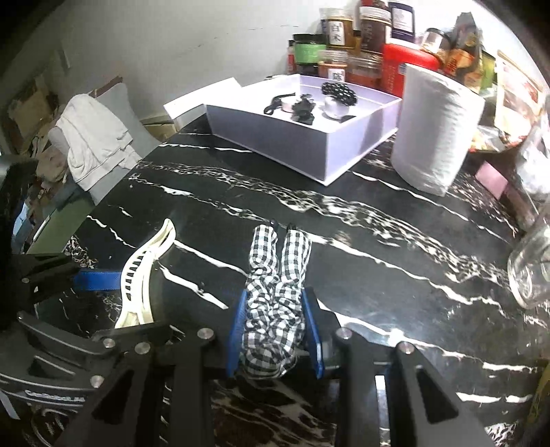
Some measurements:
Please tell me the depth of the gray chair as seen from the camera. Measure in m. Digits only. 0.606
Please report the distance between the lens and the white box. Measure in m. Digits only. 0.178
